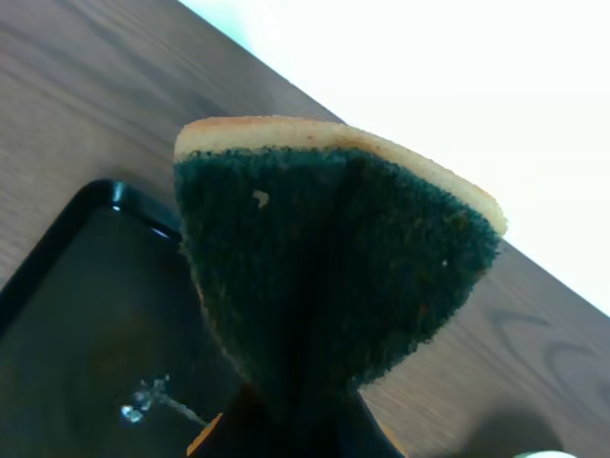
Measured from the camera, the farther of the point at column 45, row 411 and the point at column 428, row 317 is the point at column 45, row 411.
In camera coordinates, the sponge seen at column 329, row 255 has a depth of 0.069 meters.
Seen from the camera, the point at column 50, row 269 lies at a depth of 0.287 meters.
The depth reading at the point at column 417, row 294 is 0.067 meters.
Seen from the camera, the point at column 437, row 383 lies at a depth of 0.414 meters.
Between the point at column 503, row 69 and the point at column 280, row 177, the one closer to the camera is the point at column 280, row 177.
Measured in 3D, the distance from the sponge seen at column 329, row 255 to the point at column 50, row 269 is 0.287 meters.
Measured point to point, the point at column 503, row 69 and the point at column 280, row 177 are 0.324 meters apart.
